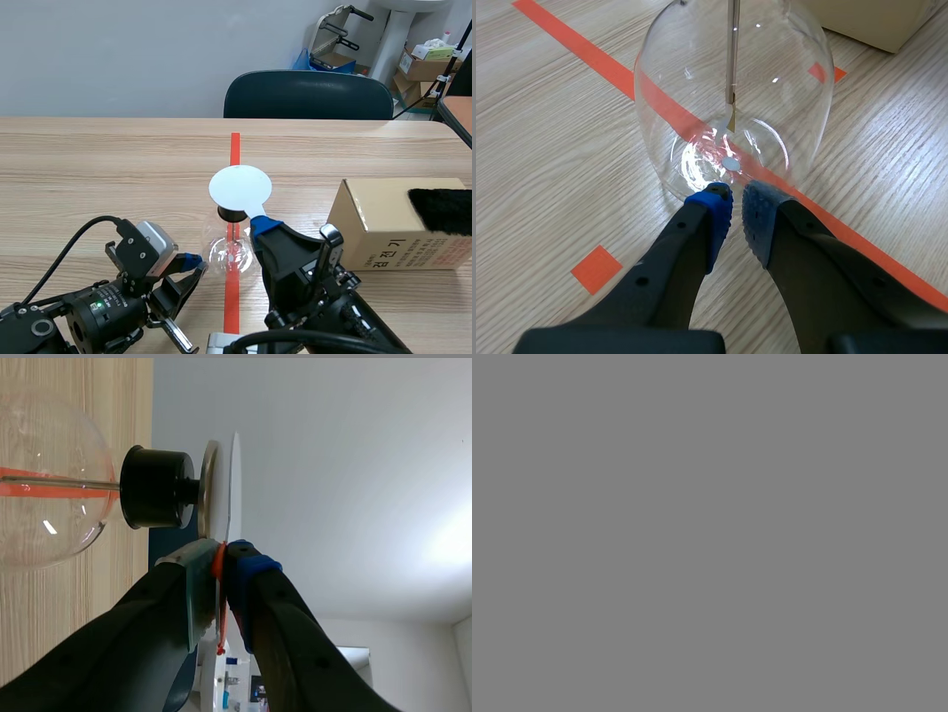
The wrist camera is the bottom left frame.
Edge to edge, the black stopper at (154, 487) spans 3.4 cm.
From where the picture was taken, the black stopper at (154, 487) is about 14.9 cm away.
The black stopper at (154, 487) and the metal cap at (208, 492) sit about 2.3 cm from each other.
